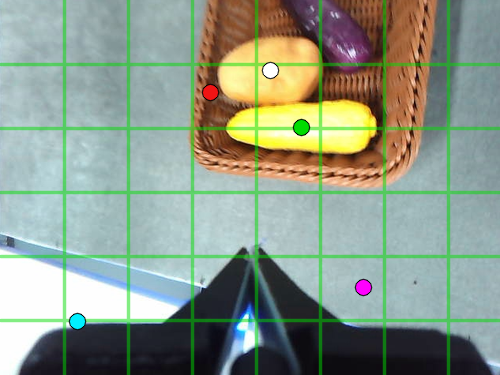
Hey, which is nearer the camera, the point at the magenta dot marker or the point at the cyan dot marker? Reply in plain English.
It's the point at the magenta dot marker.

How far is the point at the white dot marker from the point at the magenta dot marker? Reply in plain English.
About 20.7 centimetres.

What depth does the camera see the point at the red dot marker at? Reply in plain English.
32.9 centimetres, roughly.

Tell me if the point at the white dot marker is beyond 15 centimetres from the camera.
Yes.

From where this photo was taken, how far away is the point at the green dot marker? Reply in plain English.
The point at the green dot marker sits about 30.0 centimetres away.

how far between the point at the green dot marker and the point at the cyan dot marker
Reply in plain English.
The distance is about 37.2 centimetres.

